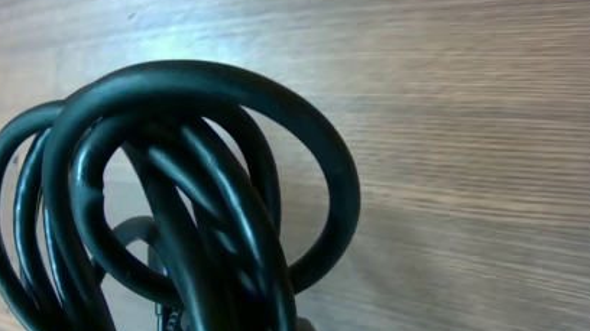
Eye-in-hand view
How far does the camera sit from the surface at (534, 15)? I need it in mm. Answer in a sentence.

Seen from the camera, the surface at (534, 15) lies at a depth of 235 millimetres.

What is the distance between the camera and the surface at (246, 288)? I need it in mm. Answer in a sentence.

By my estimate, the surface at (246, 288) is 77 millimetres from the camera.

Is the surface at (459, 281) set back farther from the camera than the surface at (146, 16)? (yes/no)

No.

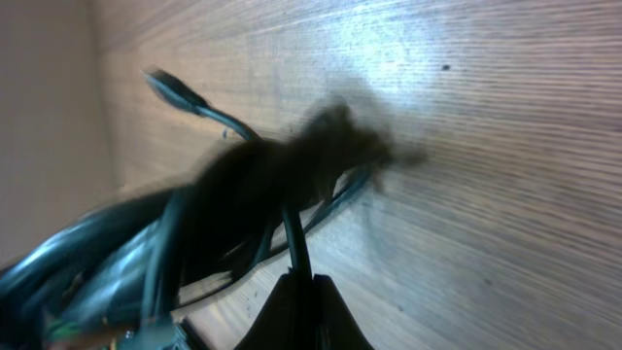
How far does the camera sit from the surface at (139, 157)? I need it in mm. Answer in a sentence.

Seen from the camera, the surface at (139, 157) lies at a depth of 593 millimetres.

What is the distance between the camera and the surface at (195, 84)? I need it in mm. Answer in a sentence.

By my estimate, the surface at (195, 84) is 364 millimetres from the camera.

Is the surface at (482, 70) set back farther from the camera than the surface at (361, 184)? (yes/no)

No.

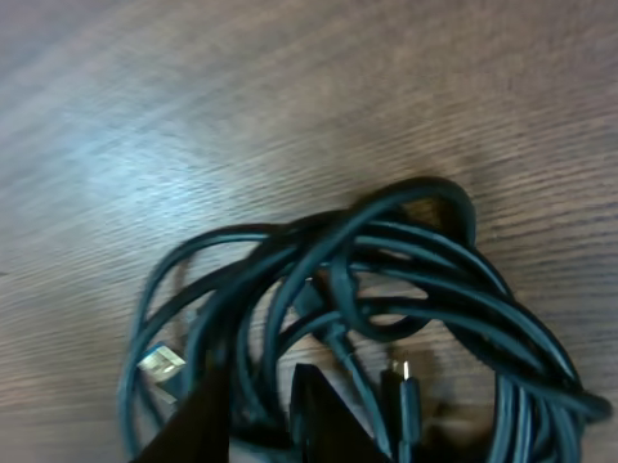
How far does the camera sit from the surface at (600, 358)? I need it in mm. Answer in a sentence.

Seen from the camera, the surface at (600, 358) lies at a depth of 135 millimetres.

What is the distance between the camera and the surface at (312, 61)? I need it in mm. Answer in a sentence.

By my estimate, the surface at (312, 61) is 134 millimetres from the camera.

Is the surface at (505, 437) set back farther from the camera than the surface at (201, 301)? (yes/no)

No.

